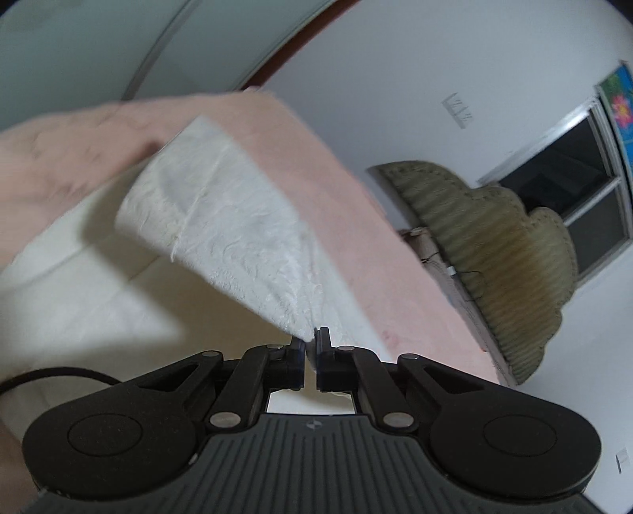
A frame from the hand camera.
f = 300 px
> Guess how far point (130, 75) is from the lens. Report lengths in cm. A rough figure will do. Format: JSON
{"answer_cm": 55}
> Does the camera see point (480, 400) at a greater distance than point (317, 49)? Format: JSON
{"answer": false}
> the depth at point (347, 138)? Report lengths in cm. A rough figure will do. Format: JSON
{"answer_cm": 137}
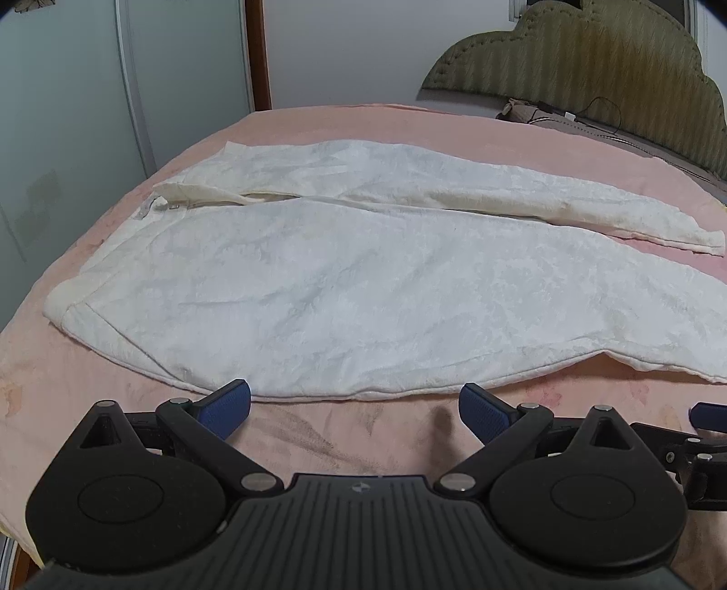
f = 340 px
> Guess how far point (427, 93) is from the lens. Report lengths in cm. A rough figure will do. Format: JSON
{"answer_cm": 126}
> Does the camera see point (462, 269) at a greater distance than point (610, 141)? Format: JSON
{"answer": false}
> the depth at point (372, 278)? Report lengths in cm. A rough figure will do. Format: JSON
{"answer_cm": 23}
